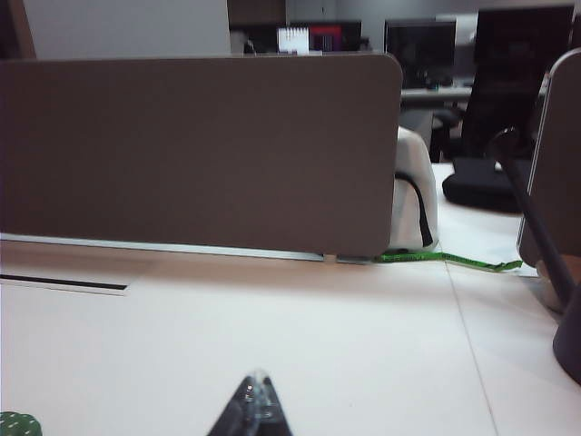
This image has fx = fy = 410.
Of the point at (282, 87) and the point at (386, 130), the point at (282, 87) is higher.
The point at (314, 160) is 19.5 centimeters above the table.
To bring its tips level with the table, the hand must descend 28.1 centimeters.
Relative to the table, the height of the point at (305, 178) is 16.4 centimeters.
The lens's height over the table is 35.0 centimeters.
